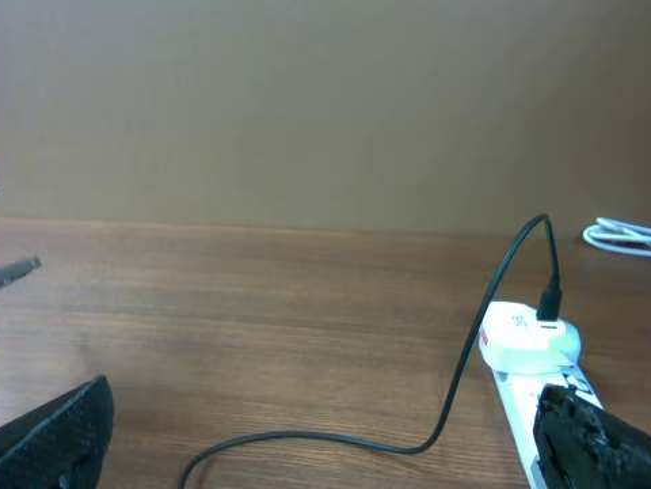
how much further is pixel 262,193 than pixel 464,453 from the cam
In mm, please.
332 mm more distance.

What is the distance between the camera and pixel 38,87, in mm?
I'd estimate 589 mm.

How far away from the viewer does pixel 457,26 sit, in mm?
I'd say 519 mm.

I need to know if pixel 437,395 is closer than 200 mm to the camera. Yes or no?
no

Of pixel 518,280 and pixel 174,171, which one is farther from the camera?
I'd go with pixel 174,171.

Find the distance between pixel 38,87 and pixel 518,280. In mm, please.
~671 mm

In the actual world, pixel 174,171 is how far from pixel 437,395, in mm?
approx 471 mm

